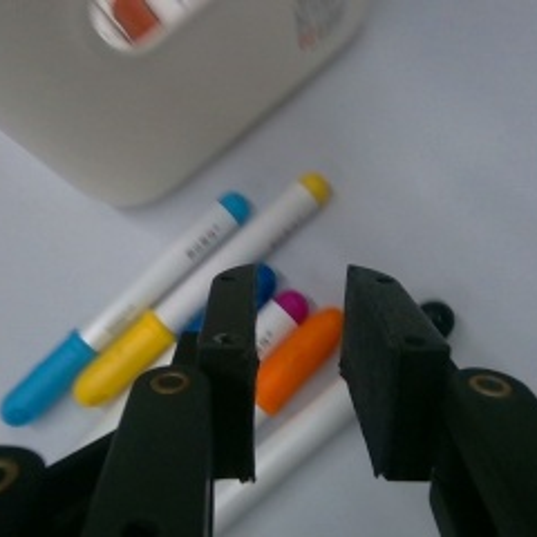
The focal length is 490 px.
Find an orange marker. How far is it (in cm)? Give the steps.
Position in the image: (303, 352)
Edges: (282, 342), (314, 373)
Span in the image = √((314 − 282)² + (373 − 342)²) = 45 px
Real span ≈ 1.7 cm
Distance = focal length × real span ÷ span in the image = 490 × 1.7 ÷ 45 = 18.5 cm
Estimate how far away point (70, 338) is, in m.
0.202
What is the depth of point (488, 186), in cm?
20.2
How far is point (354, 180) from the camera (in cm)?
21.4
